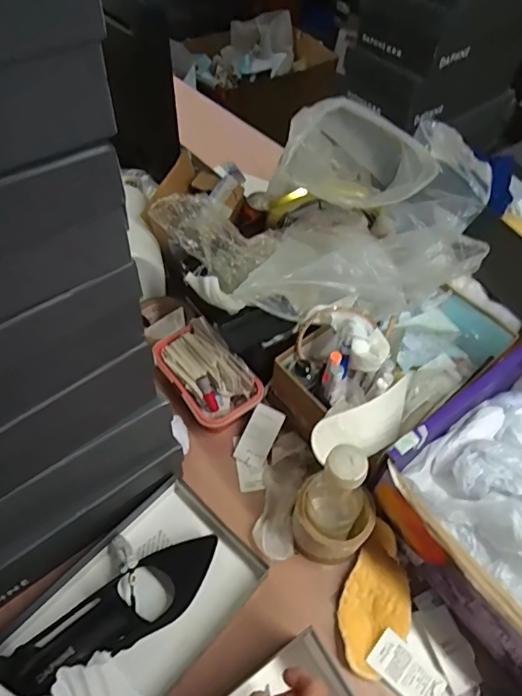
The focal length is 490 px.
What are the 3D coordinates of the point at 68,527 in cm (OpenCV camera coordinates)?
(-20.7, 19.3, 53.0)

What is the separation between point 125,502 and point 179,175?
1.658 feet

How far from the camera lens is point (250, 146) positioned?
4.107 ft

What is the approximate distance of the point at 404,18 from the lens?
74.1cm

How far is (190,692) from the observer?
508 mm

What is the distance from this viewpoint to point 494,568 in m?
0.504

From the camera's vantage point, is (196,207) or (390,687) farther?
(196,207)

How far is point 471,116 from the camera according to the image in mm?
911

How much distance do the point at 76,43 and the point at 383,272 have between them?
0.472 m

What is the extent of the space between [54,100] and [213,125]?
0.997 metres

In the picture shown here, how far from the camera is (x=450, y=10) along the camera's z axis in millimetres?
692

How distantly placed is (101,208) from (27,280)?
6.5 centimetres

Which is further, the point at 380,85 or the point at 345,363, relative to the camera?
the point at 380,85

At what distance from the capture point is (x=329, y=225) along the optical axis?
75.4cm

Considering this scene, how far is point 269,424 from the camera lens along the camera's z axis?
0.669 meters

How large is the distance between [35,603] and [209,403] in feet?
1.008

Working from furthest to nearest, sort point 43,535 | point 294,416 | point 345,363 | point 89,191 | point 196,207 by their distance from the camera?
point 196,207, point 294,416, point 345,363, point 43,535, point 89,191

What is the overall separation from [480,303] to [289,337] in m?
0.287

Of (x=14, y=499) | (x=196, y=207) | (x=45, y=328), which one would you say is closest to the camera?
(x=45, y=328)

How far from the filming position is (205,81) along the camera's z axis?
170.5 cm

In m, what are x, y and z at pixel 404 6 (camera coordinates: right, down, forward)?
(0.213, -0.508, 0.733)

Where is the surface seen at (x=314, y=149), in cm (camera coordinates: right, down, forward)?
(6.5, -24.1, 59.8)

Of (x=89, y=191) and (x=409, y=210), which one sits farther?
(x=409, y=210)
